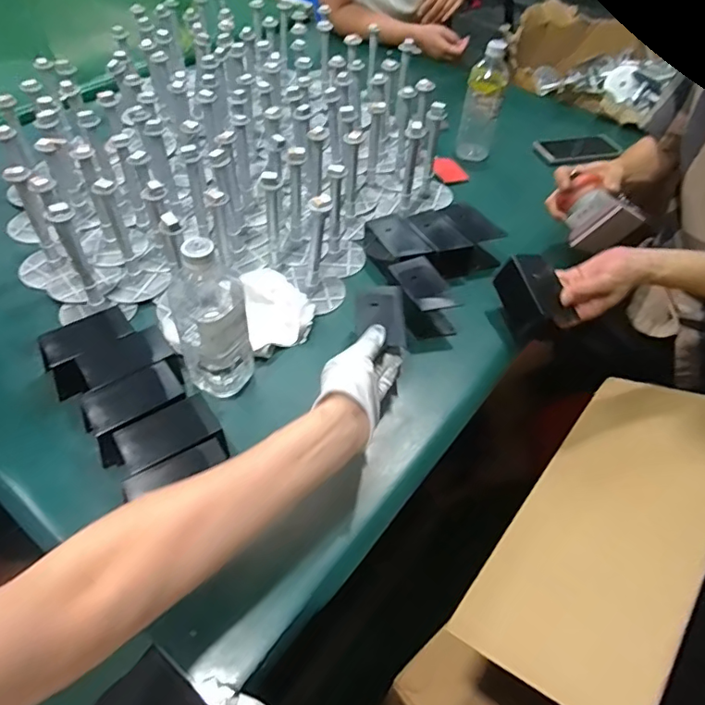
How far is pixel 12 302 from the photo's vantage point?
715 mm

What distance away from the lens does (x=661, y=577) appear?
22.07 inches

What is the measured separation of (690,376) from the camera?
2.970ft

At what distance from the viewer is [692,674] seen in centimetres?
65.2

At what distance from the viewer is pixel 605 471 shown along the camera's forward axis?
68.4 centimetres

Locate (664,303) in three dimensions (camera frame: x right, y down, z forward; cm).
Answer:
(53.8, -8.5, 90.0)

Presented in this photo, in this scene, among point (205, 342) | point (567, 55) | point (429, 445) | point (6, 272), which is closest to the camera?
point (205, 342)

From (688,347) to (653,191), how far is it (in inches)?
11.59

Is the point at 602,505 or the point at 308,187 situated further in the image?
the point at 308,187

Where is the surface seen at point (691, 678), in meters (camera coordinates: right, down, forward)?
(0.422, 0.406, 0.650)

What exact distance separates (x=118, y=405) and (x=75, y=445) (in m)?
0.083

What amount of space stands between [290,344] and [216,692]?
38.5cm

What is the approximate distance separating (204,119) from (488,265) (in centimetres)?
50.1

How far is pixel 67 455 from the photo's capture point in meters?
0.567

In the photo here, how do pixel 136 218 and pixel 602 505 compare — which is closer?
pixel 602 505

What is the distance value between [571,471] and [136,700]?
565 millimetres

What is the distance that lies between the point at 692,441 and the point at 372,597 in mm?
656

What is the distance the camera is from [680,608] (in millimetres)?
529

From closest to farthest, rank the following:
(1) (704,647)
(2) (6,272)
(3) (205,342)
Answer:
(3) (205,342) < (1) (704,647) < (2) (6,272)

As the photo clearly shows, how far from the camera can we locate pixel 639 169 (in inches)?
33.38

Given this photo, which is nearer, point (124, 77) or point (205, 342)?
point (205, 342)

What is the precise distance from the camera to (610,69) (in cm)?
157.0

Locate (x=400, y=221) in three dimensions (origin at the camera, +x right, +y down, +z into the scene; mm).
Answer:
(70, -193, 770)
